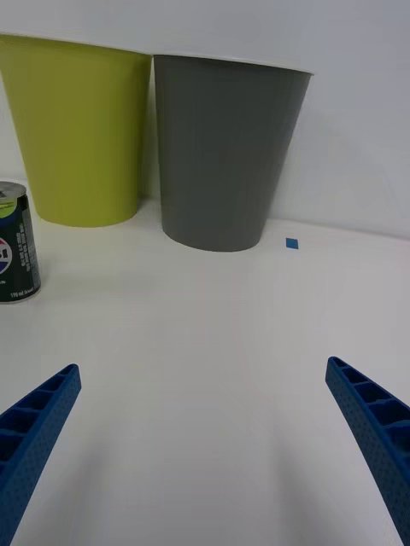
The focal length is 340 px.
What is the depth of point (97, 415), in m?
0.23
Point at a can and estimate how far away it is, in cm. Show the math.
Location: (17, 243)
Edges: (20, 184), (20, 299)
Apparent span = 299 - 184 = 115 px
Actual span ≈ 10.7 cm
Distance = focal length * actual span / apparent span = 340 * 10.7 / 115 = 31.6 cm
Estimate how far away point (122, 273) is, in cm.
39.4
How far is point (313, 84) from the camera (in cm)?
50.6
